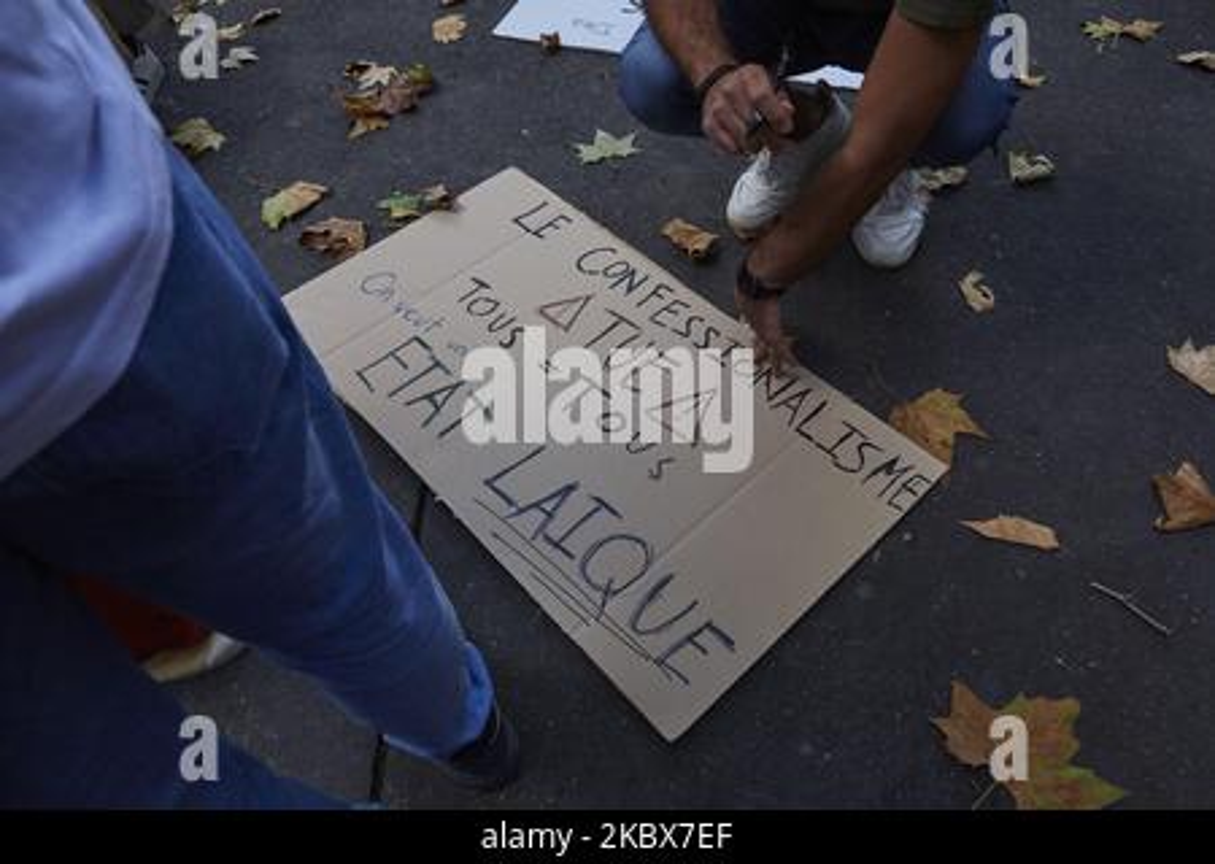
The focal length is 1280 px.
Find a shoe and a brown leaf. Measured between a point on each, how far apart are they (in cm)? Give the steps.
Shoe: pixel (784, 174), depth ~ 157.7 cm
Brown leaf: pixel (1040, 749), depth ~ 133.2 cm
Gap in the image plane ~ 68.9 cm
Depth gap = 157.7 - 133.2 = 24.5 cm
Distance = sqrt(gap in the image plane**2 + depth gap**2) = sqrt(68.9**2 + 24.5**2) = 73.1 cm
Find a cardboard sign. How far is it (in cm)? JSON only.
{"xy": [606, 500], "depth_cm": 150.1}
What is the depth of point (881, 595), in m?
1.445
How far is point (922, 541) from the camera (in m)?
1.480
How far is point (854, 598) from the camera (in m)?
1.442
